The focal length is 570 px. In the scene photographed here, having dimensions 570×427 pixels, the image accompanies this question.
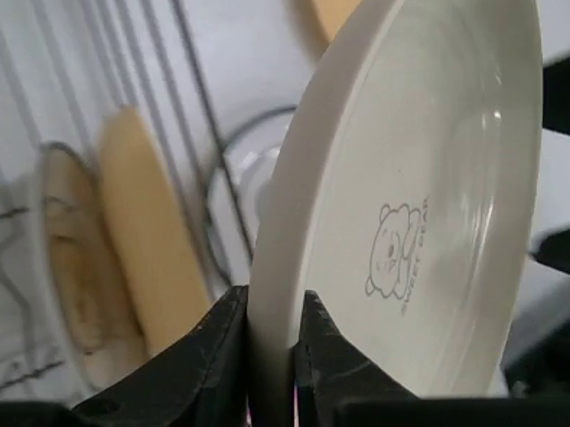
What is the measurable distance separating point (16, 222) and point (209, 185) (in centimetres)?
14.4

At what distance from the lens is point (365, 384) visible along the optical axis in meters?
0.082

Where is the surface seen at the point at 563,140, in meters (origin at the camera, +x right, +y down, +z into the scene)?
(0.331, -0.086, 0.666)

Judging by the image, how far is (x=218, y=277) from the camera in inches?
18.04

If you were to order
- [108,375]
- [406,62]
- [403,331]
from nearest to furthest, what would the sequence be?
1. [406,62]
2. [403,331]
3. [108,375]

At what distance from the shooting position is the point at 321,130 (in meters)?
0.108

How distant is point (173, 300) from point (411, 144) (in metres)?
0.128

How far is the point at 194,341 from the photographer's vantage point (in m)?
0.104

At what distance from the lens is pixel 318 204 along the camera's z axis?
0.104m

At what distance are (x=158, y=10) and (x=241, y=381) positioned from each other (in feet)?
1.244

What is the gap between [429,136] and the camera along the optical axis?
0.202 metres

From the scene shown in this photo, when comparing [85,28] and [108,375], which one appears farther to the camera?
[85,28]

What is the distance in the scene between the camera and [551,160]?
65.9 cm

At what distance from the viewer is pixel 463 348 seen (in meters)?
0.245

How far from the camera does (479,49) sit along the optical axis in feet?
0.672

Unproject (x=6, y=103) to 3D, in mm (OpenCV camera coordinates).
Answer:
(-188, -74, 385)

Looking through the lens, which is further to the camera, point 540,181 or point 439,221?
point 540,181

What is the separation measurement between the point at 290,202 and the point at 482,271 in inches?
6.84

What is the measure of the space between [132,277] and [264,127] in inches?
9.41

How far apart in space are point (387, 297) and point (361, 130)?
64 mm

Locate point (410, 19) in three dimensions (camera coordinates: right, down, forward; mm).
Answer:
(36, -56, 164)

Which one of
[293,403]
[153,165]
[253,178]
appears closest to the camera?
[293,403]
